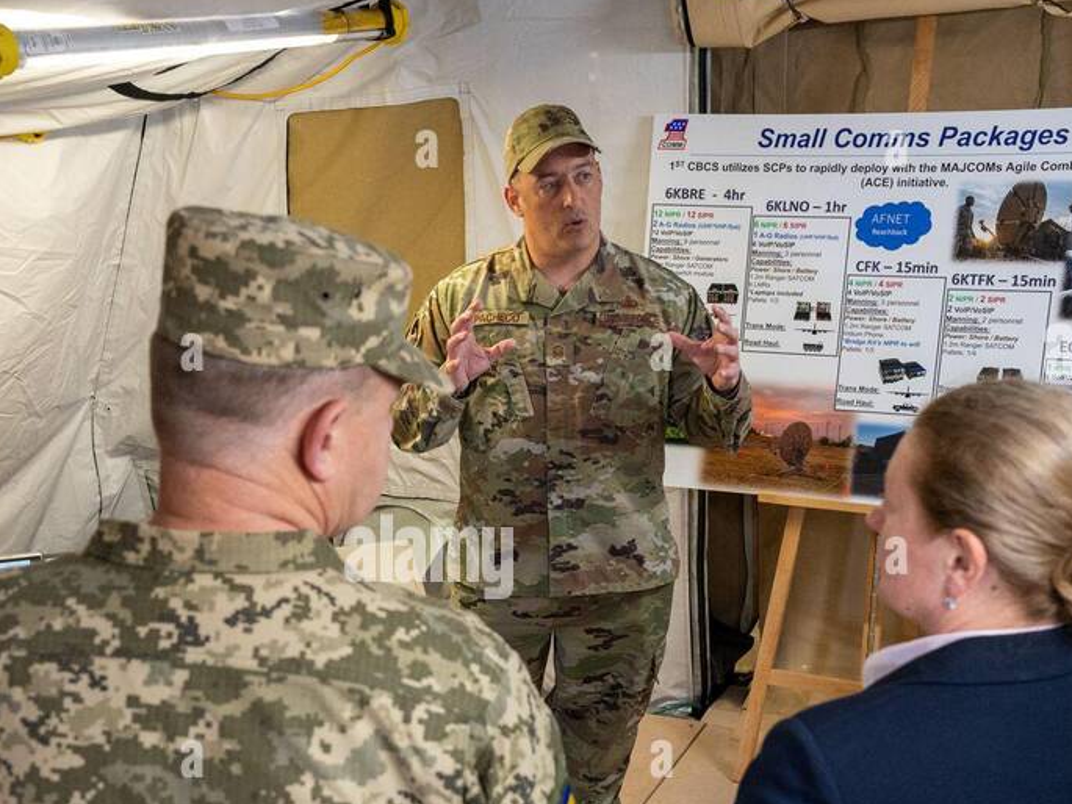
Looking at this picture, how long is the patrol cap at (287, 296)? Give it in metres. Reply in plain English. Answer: End to end, the patrol cap at (287, 296) spans about 0.25 meters.
